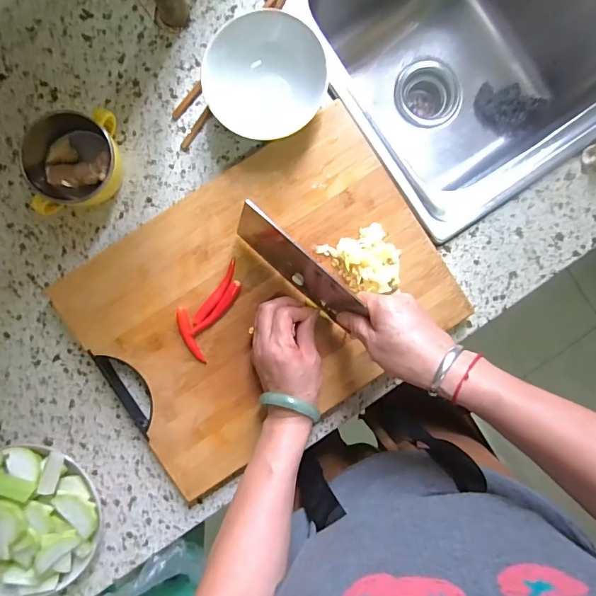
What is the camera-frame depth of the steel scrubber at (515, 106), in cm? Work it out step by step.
Edge pixels: (473, 104), (548, 104)
Actual span parallel to the image plane ≈ 12.6 cm
Apparent span = 548 - 473 = 75 px
Focal length ≈ 420 px
Distance from the camera = focal length × actual span / apparent span = 420 × 12.6 / 75 = 70.6 cm
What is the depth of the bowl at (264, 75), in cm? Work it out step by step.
Edge pixels: (263, 9), (263, 141)
Actual span parallel to the image plane ≈ 14.6 cm
Apparent span = 141 - 9 = 132 px
Distance from the camera = focal length × actual span / apparent span = 420 × 14.6 / 132 = 46.5 cm
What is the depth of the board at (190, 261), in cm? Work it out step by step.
Edge pixels: (88, 353), (378, 159)
Actual span parallel to the image plane ≈ 40.2 cm
Apparent span = √((378 - 88)² + (353 - 159)²) = 349 px
Distance from the camera = focal length × actual span / apparent span = 420 × 40.2 / 349 = 48.4 cm
